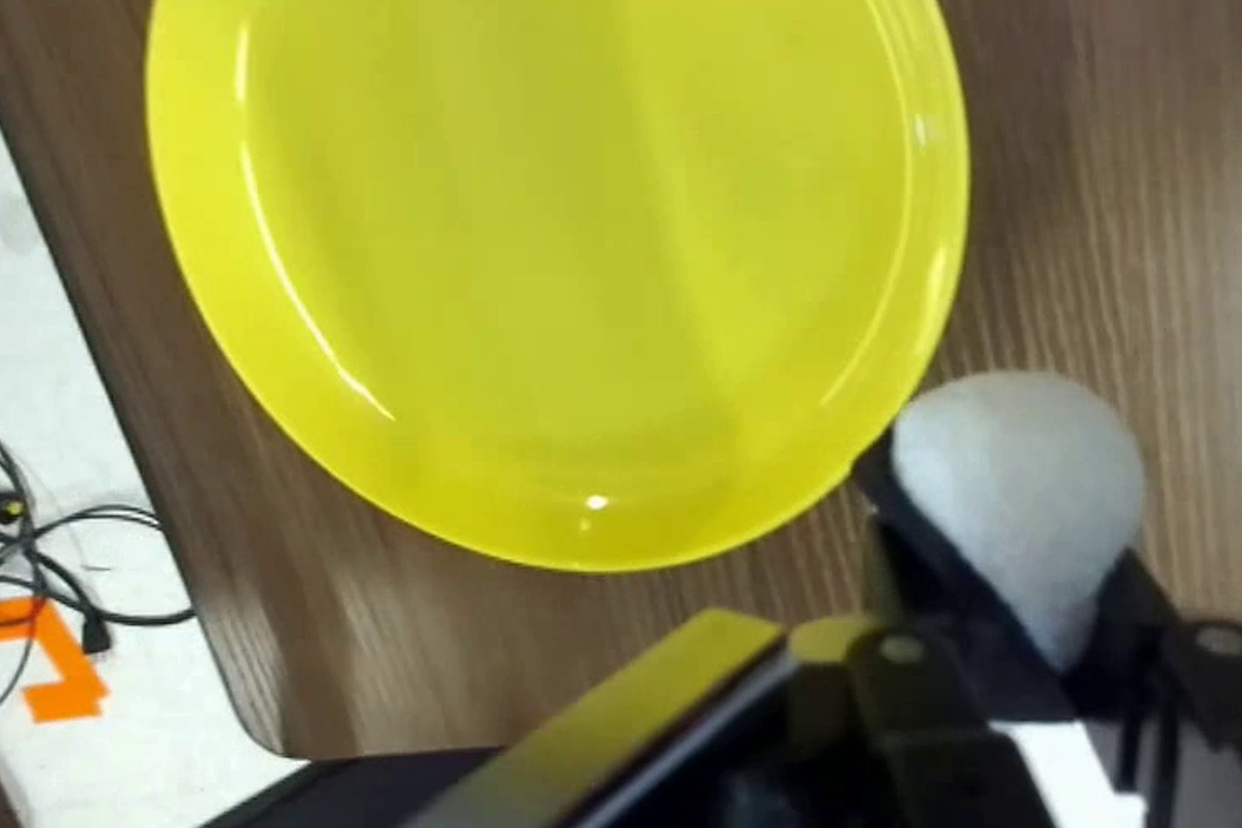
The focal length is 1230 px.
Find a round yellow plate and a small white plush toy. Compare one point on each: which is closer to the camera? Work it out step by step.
Round yellow plate: pixel (557, 181), depth ~ 28.6 cm
Small white plush toy: pixel (1018, 490), depth ~ 14.6 cm
Compare the depths: 14.6 < 28.6
Closer: small white plush toy
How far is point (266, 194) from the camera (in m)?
0.30
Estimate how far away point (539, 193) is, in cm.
28.8
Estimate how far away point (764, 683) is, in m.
0.11
